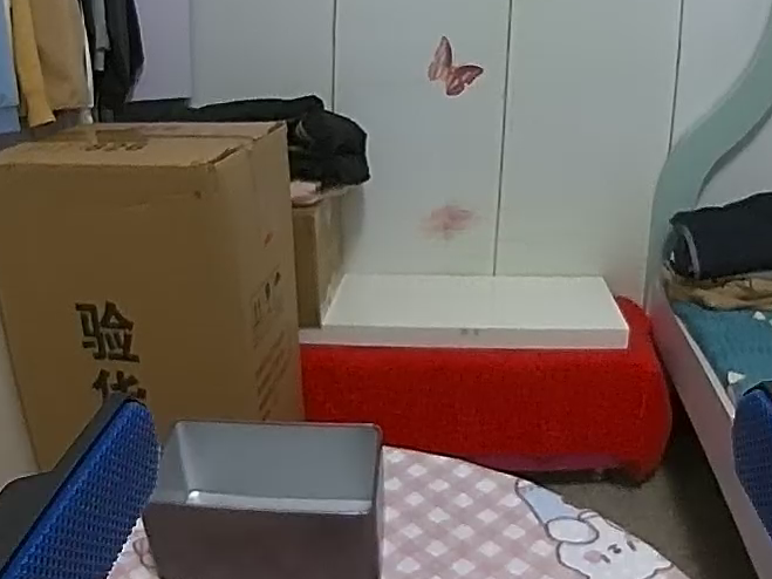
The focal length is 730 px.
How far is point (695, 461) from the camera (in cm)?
160.4
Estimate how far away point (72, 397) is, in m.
1.09
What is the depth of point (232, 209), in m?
1.01
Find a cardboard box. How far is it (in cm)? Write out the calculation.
Pixel: (322, 217)
Edge pixels: (307, 328), (322, 193)
Size in the image = √((322 - 307)² + (328 - 193)²) = 136 px
Real size ≈ 28.2 cm
Depth = focal length × real size / size in the image = 730 × 28.2 / 136 = 151.4 cm
